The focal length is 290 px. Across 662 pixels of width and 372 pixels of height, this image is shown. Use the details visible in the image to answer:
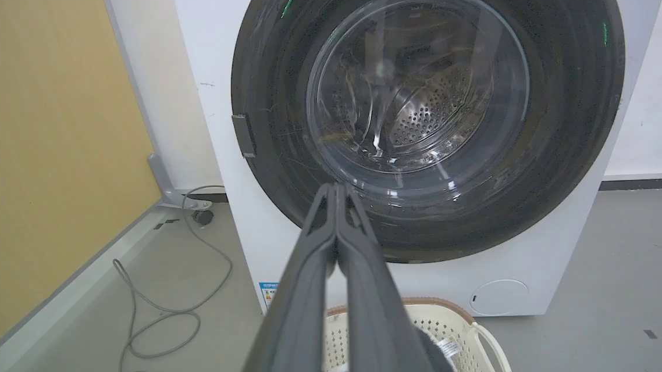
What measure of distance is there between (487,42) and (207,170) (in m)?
1.02

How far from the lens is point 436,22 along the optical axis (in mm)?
351

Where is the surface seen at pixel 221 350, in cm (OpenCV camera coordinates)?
(-23.9, 36.0, 63.6)

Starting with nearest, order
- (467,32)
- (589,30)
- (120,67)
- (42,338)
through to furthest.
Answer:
(589,30) → (467,32) → (42,338) → (120,67)

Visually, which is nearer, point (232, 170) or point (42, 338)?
point (232, 170)

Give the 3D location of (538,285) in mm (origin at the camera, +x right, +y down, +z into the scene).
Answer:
(405, 195, 536)

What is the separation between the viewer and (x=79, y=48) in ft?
2.48

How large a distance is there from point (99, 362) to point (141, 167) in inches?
23.47

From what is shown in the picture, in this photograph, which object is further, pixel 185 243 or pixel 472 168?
pixel 185 243

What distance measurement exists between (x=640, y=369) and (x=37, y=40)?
1.48 meters

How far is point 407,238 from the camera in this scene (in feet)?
1.52

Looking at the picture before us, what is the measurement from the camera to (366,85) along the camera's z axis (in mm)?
419

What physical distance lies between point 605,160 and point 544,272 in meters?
0.24

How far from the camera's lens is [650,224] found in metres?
0.79

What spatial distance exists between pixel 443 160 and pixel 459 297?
0.30 m

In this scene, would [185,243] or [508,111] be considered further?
[185,243]

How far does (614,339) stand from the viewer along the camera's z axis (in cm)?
53.9

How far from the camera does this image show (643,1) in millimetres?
291

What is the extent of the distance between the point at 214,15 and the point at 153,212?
940 mm

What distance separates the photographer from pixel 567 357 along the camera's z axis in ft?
1.73

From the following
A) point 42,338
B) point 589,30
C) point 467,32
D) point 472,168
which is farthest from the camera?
point 42,338

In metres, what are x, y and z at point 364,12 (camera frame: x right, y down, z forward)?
(0.041, -0.219, 0.344)

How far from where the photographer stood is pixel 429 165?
471 millimetres
